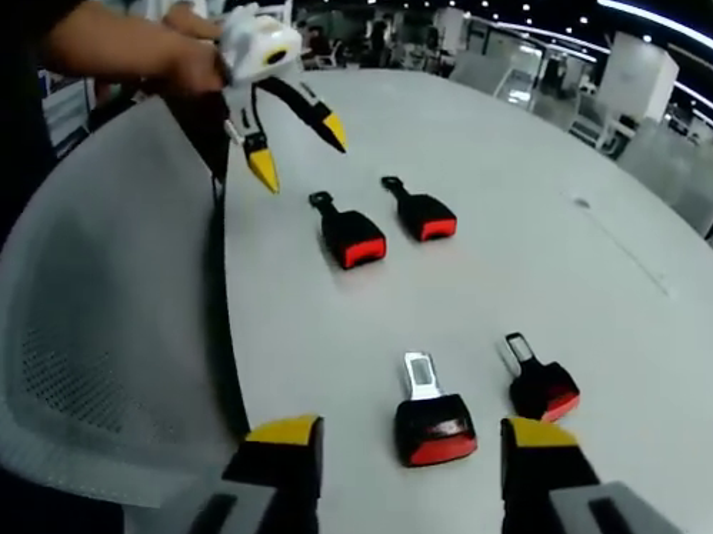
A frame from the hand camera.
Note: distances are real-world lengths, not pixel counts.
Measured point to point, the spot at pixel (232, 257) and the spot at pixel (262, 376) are 15.1 centimeters apart.
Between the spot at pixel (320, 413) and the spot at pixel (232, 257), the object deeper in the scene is the spot at pixel (232, 257).
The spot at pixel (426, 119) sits 73.6 centimeters from the camera.
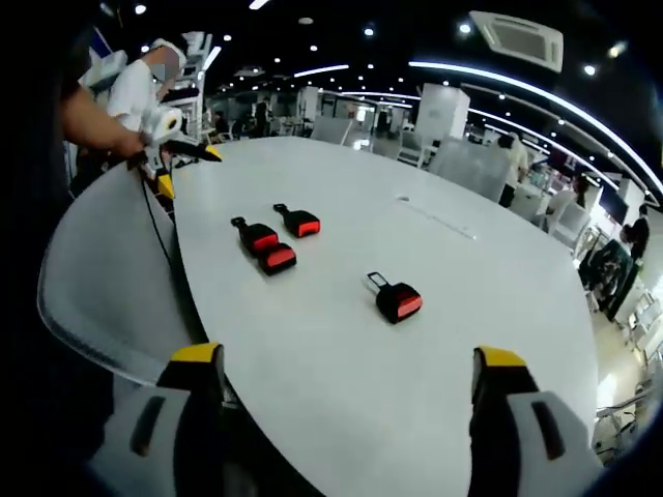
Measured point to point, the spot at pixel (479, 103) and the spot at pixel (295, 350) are 692.7 centimeters apart.
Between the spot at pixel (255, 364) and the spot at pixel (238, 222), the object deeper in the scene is the spot at pixel (238, 222).
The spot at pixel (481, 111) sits 432.7 centimeters from the camera.
